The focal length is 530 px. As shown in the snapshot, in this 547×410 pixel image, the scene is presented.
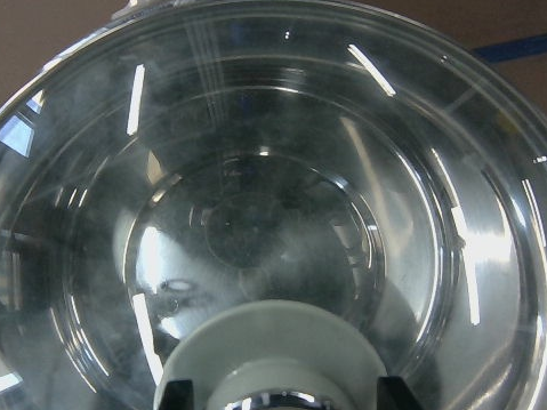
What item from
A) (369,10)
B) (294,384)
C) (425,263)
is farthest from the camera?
(425,263)

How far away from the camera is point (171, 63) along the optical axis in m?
0.182

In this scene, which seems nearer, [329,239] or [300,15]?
[300,15]

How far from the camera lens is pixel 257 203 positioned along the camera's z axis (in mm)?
256

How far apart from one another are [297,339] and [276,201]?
113 mm

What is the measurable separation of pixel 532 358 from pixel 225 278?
0.136 meters

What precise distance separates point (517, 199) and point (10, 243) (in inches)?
7.26

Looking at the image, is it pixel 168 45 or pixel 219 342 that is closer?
pixel 219 342

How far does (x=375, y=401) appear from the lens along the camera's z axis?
0.149 m

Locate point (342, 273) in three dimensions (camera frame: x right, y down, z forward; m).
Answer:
(0.035, 0.035, 0.270)

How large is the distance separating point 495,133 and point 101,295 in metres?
0.179

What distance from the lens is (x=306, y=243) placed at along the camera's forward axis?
10.42 inches

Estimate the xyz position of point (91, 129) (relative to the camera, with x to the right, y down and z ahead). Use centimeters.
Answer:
(-6.7, -2.8, 19.1)

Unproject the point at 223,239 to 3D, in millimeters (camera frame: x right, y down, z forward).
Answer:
(-25, 17, 256)

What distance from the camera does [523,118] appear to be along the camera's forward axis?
17.4cm

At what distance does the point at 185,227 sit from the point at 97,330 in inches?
2.47

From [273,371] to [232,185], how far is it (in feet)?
0.408

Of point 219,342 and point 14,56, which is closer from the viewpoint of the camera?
point 219,342

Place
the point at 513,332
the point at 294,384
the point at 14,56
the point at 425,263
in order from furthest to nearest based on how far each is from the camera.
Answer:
1. the point at 14,56
2. the point at 425,263
3. the point at 513,332
4. the point at 294,384

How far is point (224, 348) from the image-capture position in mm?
150

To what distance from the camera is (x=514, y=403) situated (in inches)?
8.05

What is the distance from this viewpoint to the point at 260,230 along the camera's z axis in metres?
0.259

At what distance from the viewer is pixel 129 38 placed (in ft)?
0.550
